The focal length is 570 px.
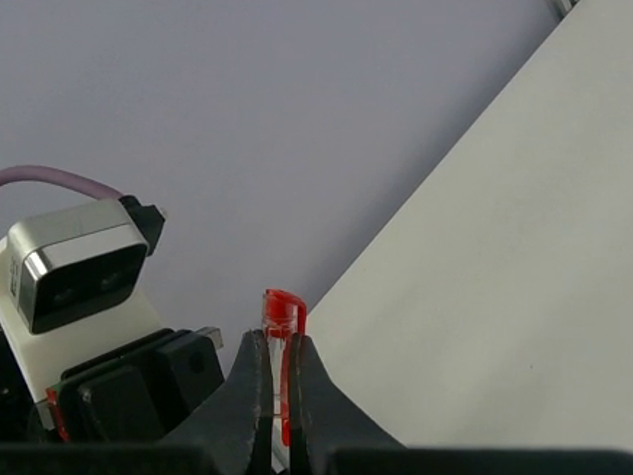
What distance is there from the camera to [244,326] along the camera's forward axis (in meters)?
0.725

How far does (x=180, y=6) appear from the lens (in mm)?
603

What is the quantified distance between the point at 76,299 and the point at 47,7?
46.2 centimetres

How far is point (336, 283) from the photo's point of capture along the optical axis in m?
0.732

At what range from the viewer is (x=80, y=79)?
22.64 inches

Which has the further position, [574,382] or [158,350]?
[574,382]

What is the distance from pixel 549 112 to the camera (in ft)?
2.260

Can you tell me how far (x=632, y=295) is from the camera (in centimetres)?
46.2

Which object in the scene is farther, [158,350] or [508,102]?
[508,102]

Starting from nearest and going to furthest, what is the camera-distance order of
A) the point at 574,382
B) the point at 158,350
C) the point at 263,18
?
the point at 158,350, the point at 574,382, the point at 263,18

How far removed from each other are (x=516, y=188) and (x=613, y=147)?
100mm

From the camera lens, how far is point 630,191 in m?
0.533

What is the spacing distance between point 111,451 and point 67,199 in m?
0.621

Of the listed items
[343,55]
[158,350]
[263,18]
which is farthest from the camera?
[343,55]

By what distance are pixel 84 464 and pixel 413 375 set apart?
0.539 metres

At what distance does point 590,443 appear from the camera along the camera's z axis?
1.321 feet

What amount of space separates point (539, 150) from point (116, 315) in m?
0.558

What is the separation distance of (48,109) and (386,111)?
403 millimetres

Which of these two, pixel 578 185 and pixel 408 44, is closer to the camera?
pixel 578 185

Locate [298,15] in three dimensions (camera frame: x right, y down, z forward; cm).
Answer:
(-2.1, -25.2, 66.3)

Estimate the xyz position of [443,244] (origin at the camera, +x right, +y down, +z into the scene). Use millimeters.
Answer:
(142, 9, 650)

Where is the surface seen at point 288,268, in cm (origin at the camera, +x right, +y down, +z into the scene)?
(-3.7, 4.0, 73.4)

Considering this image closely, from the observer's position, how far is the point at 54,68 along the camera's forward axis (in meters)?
0.562
